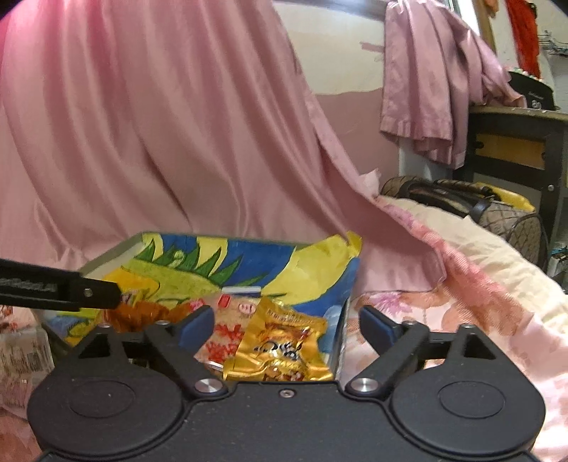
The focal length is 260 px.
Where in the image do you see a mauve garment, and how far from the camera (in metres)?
[433, 89], 0.457 metres

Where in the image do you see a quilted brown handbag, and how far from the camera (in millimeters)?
[497, 210], 315 millimeters

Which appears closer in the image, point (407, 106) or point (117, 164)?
point (117, 164)

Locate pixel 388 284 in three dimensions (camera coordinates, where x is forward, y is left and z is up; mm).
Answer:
(271, -110, -43)

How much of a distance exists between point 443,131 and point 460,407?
60.0 cm

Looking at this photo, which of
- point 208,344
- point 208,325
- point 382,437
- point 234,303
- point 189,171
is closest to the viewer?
point 382,437

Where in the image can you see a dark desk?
[515,142]

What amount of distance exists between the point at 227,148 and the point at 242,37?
0.19 m

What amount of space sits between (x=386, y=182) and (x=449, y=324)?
0.43 m

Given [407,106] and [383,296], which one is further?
[407,106]

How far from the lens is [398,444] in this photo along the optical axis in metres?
0.04

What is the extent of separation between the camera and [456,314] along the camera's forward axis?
217 millimetres

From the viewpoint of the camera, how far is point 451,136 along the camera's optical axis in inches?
18.55

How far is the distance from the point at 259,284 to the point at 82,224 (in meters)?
0.36

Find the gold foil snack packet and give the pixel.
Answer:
(280, 345)

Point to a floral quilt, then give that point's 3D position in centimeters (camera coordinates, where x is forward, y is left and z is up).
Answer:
(477, 272), at (21.1, -18.8, -2.7)

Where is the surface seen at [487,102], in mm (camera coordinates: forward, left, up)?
(447, -504, 357)

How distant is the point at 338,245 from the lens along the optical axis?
1.047ft

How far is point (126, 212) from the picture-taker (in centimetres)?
42.0

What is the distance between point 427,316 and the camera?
0.22m

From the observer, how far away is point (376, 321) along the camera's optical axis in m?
0.11

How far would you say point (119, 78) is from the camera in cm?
35.7
